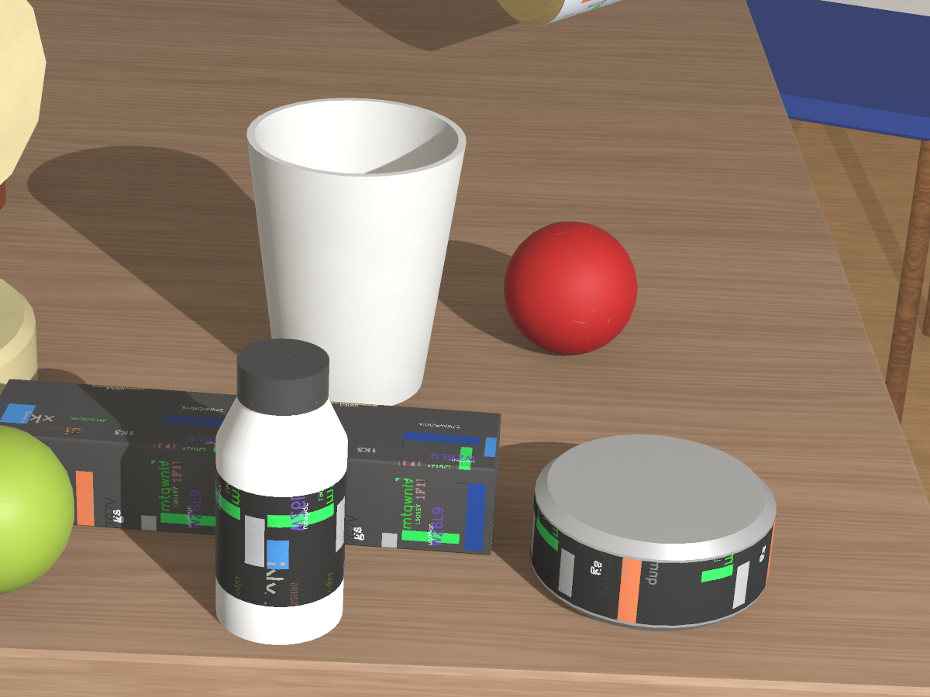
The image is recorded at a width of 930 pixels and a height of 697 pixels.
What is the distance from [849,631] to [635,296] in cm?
21.7

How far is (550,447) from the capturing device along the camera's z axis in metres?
0.88

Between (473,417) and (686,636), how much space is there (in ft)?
0.39

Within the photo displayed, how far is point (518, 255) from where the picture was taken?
0.94 metres

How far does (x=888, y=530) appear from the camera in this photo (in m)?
0.83

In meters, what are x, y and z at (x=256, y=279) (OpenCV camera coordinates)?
(-0.094, -0.031, 1.007)

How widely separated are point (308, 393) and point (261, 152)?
17.0 centimetres

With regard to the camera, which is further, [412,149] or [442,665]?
[412,149]

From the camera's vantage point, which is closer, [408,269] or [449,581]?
[449,581]

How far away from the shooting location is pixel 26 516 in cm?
73.7

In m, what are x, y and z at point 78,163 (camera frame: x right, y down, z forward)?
(-0.194, -0.093, 1.122)

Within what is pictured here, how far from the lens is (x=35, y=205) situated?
107.0 cm

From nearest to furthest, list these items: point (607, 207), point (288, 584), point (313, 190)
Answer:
point (288, 584)
point (313, 190)
point (607, 207)

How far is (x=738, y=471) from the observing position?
0.80 meters

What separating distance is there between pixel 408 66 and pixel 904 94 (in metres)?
1.58

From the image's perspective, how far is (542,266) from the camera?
0.92 metres

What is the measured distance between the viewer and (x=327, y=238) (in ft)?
2.80
